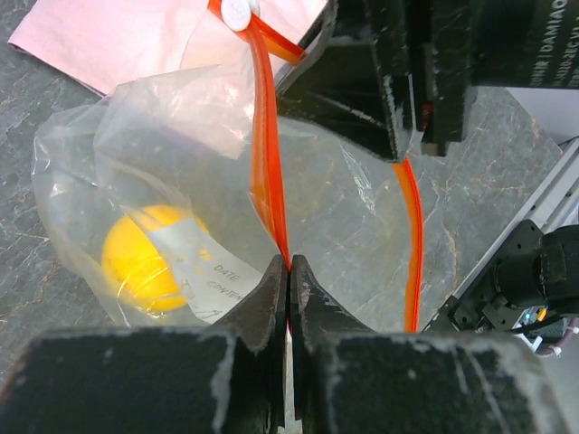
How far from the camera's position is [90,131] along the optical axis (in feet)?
1.171

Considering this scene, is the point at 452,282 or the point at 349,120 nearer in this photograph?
the point at 349,120

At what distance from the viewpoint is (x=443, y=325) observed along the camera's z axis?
0.418m

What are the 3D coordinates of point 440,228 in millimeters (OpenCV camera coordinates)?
(187, 15, 454)

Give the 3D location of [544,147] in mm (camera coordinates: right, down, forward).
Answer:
(393, -108, 551)

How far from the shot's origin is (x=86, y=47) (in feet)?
1.235

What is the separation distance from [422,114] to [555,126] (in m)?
0.578

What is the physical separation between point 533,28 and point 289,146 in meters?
0.340

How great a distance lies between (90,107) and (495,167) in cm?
53.0

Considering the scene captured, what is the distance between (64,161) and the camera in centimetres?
34.7

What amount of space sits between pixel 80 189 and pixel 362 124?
299mm

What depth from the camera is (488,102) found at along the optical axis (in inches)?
21.39

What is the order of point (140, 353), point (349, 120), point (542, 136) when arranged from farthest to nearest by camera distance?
point (542, 136)
point (349, 120)
point (140, 353)

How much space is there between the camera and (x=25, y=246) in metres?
0.324

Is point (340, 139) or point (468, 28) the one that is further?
point (340, 139)

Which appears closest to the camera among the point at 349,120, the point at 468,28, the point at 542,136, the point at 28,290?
the point at 468,28

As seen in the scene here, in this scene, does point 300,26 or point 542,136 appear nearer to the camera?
point 300,26

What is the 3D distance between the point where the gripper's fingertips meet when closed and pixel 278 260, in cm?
1.6

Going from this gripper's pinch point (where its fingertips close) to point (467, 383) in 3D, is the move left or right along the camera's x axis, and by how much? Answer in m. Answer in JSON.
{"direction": "right", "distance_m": 0.018}

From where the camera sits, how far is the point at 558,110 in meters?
0.564

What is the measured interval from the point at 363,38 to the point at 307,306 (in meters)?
0.093

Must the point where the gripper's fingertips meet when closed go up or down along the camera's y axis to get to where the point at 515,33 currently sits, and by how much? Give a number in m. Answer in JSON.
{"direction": "up", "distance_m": 0.072}

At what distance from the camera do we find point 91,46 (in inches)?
14.87

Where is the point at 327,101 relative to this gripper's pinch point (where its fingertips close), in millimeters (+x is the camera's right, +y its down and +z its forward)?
(17, -72, 14)

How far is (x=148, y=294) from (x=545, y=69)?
0.310m

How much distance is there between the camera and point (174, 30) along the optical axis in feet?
1.335

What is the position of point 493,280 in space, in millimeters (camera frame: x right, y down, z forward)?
(249, 81, 440)
